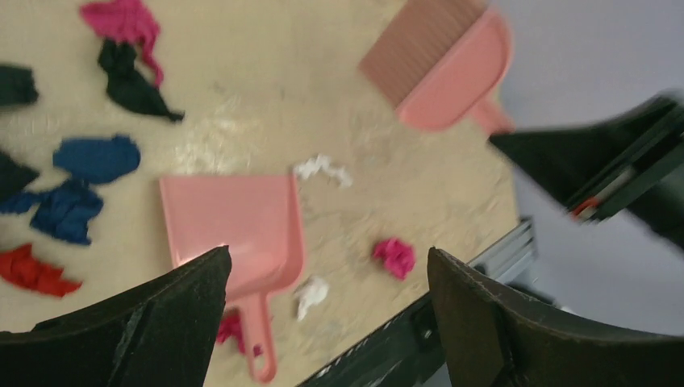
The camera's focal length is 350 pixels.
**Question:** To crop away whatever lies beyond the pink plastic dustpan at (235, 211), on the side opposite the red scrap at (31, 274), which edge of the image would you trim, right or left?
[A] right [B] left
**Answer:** A

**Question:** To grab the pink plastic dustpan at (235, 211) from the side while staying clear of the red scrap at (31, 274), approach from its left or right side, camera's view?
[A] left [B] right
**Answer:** B

